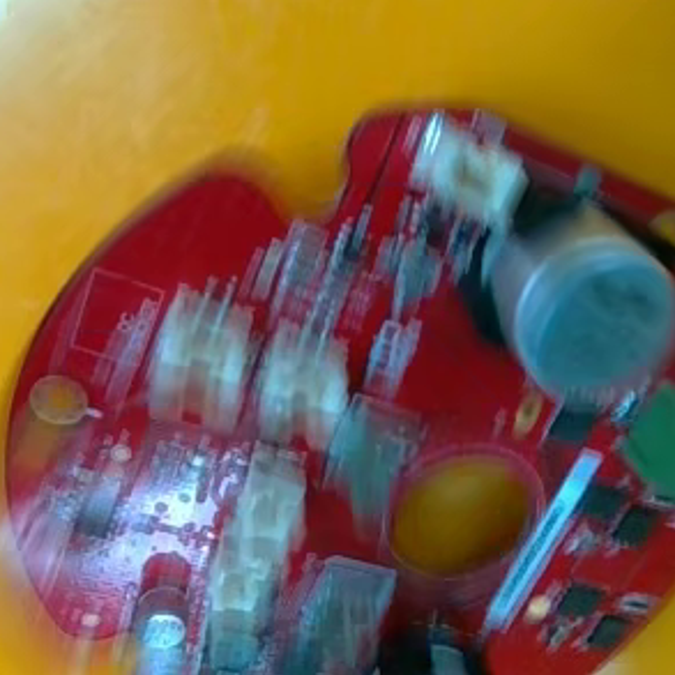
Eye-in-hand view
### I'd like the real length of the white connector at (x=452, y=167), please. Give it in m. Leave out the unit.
0.012

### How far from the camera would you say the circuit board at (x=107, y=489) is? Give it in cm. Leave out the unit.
10.9

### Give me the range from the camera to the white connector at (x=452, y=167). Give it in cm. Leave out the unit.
9.9

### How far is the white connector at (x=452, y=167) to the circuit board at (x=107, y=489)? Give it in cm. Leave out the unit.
5.6

